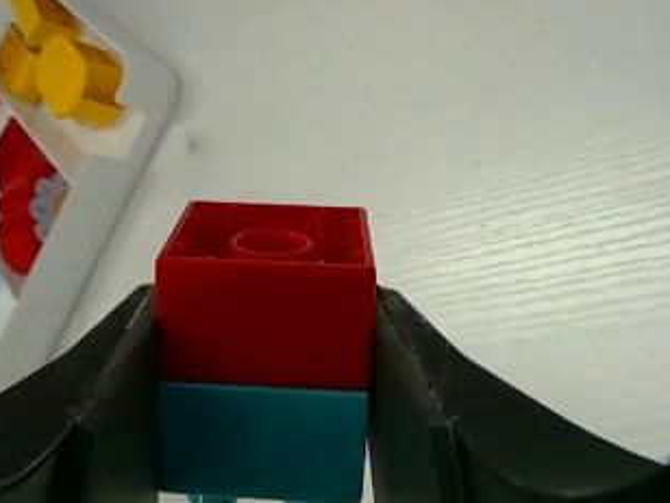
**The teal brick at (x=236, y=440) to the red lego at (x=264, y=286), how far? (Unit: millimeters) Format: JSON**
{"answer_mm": 25}

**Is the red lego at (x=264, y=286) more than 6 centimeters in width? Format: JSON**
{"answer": false}

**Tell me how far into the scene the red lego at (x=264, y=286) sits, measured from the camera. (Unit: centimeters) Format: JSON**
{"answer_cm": 12.5}

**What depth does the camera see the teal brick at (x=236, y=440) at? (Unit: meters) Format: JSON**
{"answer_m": 0.130}

